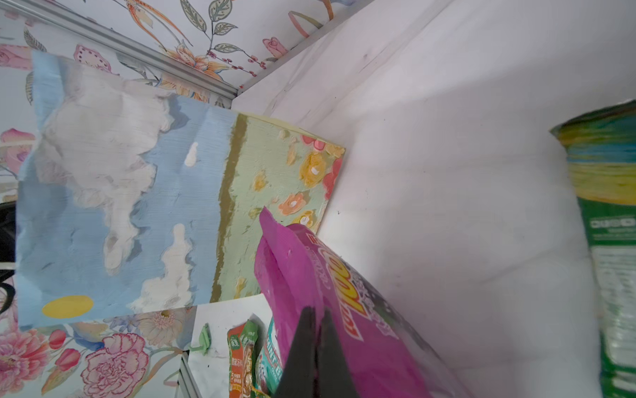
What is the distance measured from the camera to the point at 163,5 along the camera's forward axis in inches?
17.46

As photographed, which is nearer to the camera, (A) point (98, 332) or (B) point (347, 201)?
(B) point (347, 201)

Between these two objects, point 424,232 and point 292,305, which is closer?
point 292,305

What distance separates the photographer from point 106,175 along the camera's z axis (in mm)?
158

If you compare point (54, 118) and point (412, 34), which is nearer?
point (54, 118)

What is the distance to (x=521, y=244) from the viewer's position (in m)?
0.177

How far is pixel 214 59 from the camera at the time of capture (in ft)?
1.951

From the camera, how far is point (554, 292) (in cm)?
16.3

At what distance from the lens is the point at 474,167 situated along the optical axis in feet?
0.672

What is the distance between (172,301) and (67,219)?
123mm

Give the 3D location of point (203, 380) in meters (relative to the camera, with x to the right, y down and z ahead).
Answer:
(-0.262, 0.387, 0.558)

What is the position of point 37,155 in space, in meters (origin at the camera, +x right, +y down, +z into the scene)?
(-0.166, -0.024, 0.134)

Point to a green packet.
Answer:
(620,241)

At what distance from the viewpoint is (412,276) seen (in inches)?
9.19

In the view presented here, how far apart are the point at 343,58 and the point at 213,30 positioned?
33.9 centimetres

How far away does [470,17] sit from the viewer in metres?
0.221

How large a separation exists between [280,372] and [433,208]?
0.255 meters

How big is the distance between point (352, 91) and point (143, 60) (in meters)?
0.592
